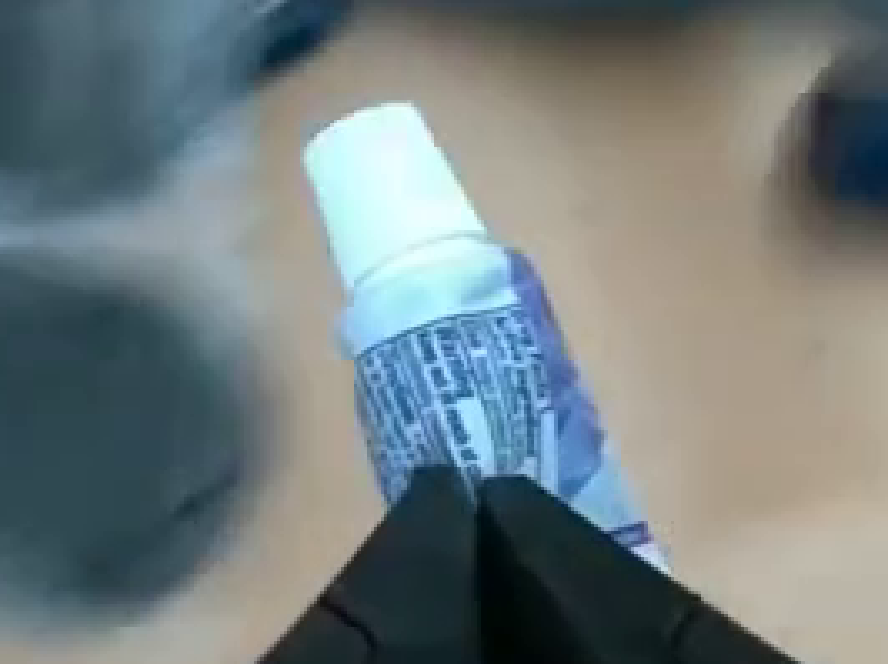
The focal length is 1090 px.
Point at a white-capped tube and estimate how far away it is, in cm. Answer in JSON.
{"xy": [449, 348], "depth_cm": 11.5}
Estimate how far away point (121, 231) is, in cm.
24.4
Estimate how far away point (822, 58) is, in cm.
24.3
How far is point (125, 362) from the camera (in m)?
0.22
